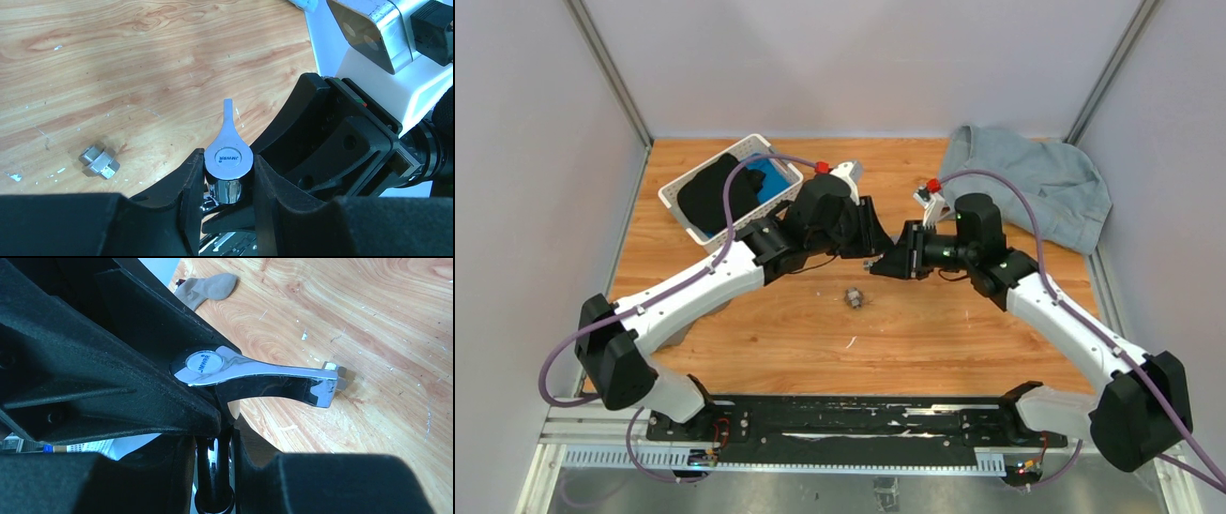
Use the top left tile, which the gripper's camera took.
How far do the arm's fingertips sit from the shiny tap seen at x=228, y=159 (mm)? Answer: 19 millimetres
